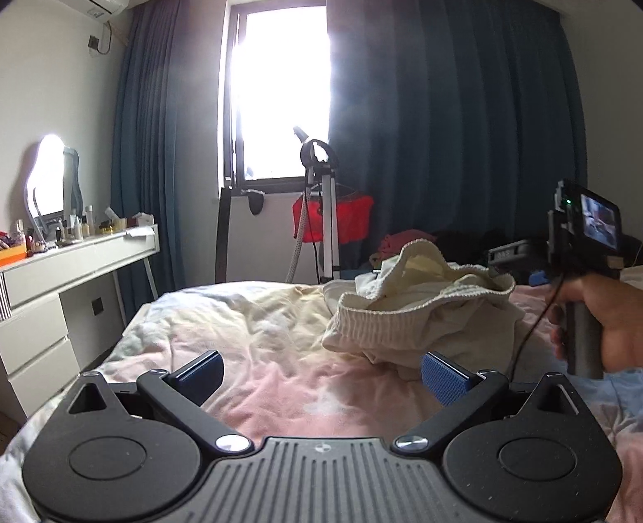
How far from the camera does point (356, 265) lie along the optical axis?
5.274 feet

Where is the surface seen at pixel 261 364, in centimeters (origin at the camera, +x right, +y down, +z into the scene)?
(-8.3, 14.0, 39.9)

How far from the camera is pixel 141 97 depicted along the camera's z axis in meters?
1.487

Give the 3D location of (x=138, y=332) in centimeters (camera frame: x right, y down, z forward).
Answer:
(-32.6, 12.1, 46.6)

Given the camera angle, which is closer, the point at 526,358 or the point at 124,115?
the point at 526,358

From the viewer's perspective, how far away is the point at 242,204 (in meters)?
1.718

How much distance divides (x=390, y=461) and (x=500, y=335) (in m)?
0.418

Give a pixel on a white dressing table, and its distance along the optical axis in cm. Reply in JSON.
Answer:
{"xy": [69, 261], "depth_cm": 90.4}

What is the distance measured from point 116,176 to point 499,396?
2113 mm

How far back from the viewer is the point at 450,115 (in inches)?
58.66

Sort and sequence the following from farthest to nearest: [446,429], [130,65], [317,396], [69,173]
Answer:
[130,65], [69,173], [317,396], [446,429]

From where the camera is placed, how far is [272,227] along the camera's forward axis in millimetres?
1731

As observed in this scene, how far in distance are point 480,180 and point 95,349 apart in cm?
247.2

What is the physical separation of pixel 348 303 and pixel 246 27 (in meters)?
2.071

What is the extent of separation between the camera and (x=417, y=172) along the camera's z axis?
5.192 feet

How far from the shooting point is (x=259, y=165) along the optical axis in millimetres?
1818

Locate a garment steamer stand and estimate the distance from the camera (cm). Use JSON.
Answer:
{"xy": [327, 229], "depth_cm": 115.8}

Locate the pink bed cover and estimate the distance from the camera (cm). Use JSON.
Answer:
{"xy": [280, 376], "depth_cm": 38.4}

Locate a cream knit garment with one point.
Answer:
(420, 306)

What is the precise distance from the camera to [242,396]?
12.65 inches

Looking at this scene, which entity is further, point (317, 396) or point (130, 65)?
point (130, 65)
